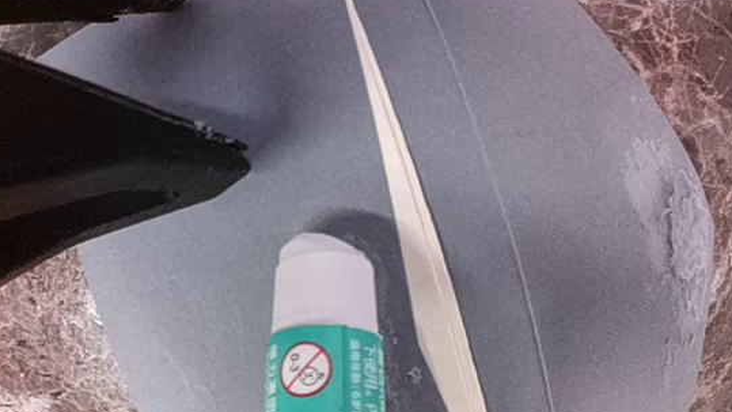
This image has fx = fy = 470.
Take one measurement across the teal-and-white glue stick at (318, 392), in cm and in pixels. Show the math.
True size ≈ 2.1 cm
Endpoints: (266, 392), (383, 392)
Size in pixels = 383 - 266 = 117 px
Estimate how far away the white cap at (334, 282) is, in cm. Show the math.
True size ≈ 1.9 cm
Endpoints: (276, 282), (374, 282)
Size in pixels = 374 - 276 = 98 px
Distance from the camera = focal length * true size / size in pixels = 470 * 1.9 / 98 = 9.1 cm
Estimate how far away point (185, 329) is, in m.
0.116
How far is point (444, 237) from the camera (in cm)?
10.4
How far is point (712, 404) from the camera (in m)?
0.097
